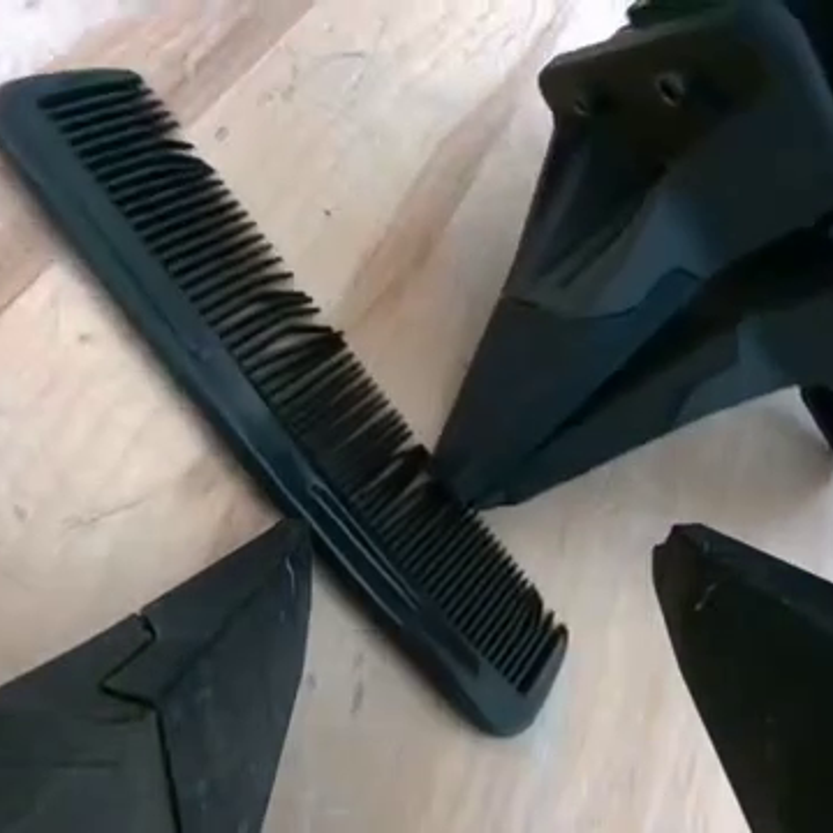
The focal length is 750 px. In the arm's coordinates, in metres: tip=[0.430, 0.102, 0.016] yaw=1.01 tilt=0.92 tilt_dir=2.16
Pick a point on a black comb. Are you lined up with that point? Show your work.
Black comb: at (139, 204)
Where the gripper would land if lowered straight down: (432, 574)
Gap right in the picture ≈ -0.054 m
Gap up in the picture ≈ 0.051 m
Picture right, in the arm's axes = (cos(yaw), sin(yaw)) = (cos(1.01), sin(1.01)) = (0.532, 0.847)
Picture up, in the arm's axes = (-sin(yaw), cos(yaw)) = (-0.847, 0.532)
Move = gap right * picture right + gap up * picture up = -0.054 * (0.532, 0.847) + 0.051 * (-0.847, 0.532) = (-0.072, -0.019) m
New position = tip + move = (0.430, 0.102) + (-0.072, -0.019) = (0.358, 0.083) m
Length of the move = sqrt((-0.072)^2 + (-0.019)^2) = 0.074 m
Lined up (within 0.02 m)? 0.074 >= 0.02, so no
